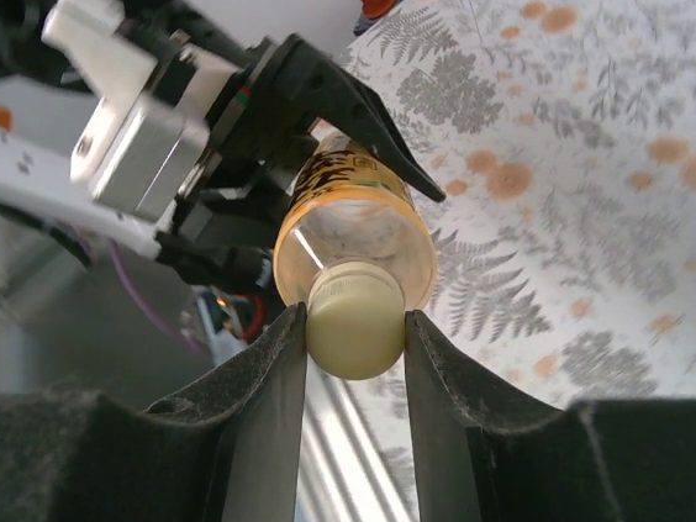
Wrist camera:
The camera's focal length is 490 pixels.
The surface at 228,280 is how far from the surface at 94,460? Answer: About 53.1 centimeters
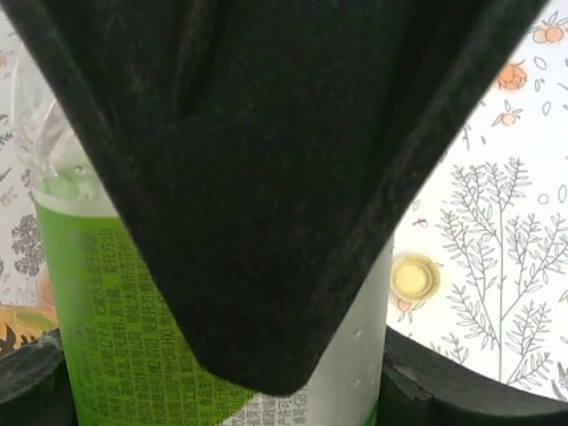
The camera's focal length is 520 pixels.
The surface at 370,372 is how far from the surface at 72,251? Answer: About 4.6 centimeters
